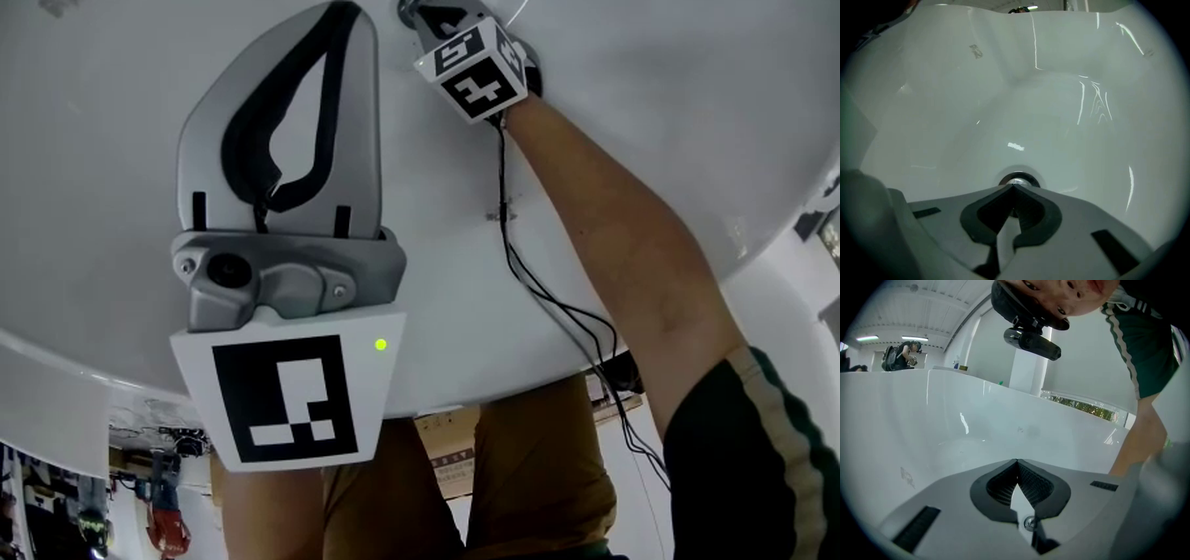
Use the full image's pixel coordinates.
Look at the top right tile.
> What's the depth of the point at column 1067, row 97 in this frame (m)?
0.303 m
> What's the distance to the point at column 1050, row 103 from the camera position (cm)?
29.5 cm
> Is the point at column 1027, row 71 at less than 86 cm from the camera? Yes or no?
yes
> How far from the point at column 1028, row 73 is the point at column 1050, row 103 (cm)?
28.8 cm
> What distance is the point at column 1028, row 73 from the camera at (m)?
0.406 m
